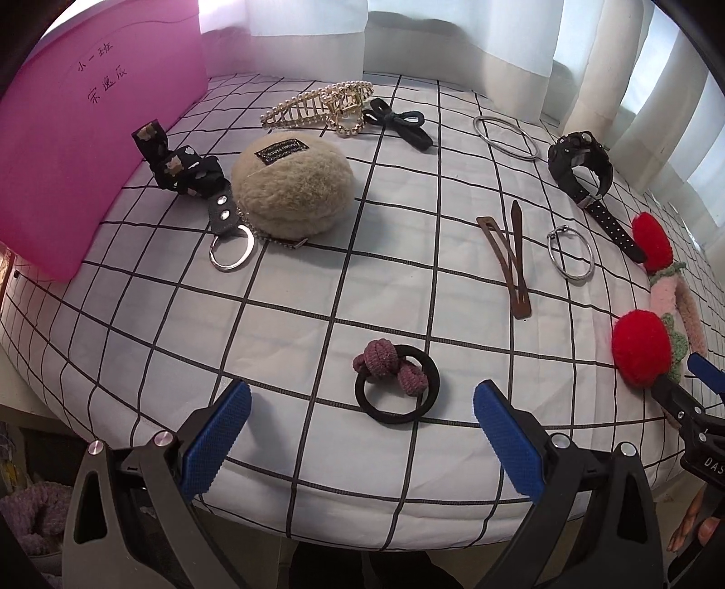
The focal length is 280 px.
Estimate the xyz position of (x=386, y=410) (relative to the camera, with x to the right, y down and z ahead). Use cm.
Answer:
(1.0, 4.8, 11.8)

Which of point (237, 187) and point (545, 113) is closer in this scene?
point (237, 187)

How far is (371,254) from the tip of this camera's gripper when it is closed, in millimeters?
64

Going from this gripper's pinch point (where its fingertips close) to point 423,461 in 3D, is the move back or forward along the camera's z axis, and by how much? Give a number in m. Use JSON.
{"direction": "back", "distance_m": 0.022}

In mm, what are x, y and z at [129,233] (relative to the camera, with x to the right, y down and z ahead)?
(-180, -53, 152)

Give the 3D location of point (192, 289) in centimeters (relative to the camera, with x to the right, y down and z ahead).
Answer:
(-9.7, -0.7, 13.7)

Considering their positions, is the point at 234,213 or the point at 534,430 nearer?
the point at 534,430

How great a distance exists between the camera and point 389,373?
11.4cm

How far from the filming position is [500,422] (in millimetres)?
83

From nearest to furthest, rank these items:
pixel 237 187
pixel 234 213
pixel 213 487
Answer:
pixel 213 487, pixel 237 187, pixel 234 213

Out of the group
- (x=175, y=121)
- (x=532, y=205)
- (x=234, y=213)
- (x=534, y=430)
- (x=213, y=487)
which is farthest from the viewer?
(x=175, y=121)

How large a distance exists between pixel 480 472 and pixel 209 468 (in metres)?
0.116

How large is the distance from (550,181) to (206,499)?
0.338 metres

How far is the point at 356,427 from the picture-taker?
0.114 m

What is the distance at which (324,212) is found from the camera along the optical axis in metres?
0.131

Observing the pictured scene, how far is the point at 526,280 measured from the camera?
148mm

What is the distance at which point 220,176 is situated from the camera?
0.154m

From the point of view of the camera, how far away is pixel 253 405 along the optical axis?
0.115 metres

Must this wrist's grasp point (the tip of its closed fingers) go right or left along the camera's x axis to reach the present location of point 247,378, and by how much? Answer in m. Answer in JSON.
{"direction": "left", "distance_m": 0.055}

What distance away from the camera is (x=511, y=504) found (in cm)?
9.8

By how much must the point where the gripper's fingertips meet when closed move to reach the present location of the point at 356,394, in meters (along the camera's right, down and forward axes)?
(-0.003, 0.005, -0.014)

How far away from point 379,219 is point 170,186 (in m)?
0.146

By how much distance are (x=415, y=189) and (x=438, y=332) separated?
0.097 meters

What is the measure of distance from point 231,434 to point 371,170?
0.576 ft

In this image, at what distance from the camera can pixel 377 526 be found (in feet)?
0.318

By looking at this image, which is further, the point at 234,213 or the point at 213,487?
the point at 234,213

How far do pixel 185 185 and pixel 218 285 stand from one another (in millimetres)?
82
